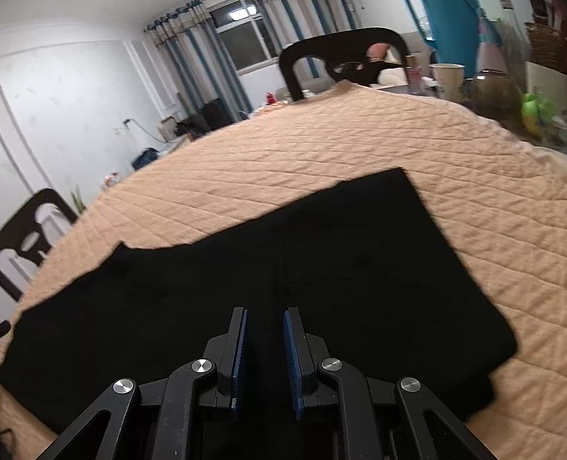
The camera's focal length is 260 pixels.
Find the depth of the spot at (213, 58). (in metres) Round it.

3.40 m

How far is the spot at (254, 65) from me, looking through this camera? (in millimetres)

3586 mm

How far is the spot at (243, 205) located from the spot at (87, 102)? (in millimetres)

2604 mm

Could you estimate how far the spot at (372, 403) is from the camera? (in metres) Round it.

0.06 m

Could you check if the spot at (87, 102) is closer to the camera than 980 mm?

nope

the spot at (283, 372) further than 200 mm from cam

nope

